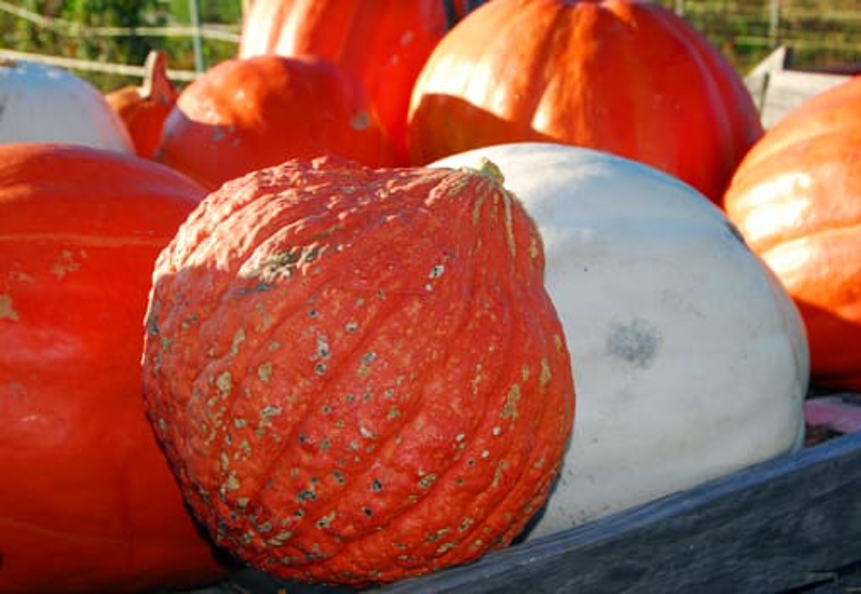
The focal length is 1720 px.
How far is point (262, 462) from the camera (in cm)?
114.3
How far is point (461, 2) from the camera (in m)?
2.172
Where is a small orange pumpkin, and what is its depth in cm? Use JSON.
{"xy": [269, 119], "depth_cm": 179.2}
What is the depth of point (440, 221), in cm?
116.5
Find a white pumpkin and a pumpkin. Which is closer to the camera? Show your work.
White pumpkin: at (656, 330), depth ≈ 133.2 cm
Pumpkin: at (359, 367), depth ≈ 112.8 cm
Comparison: 112.8 < 133.2
Closer: pumpkin
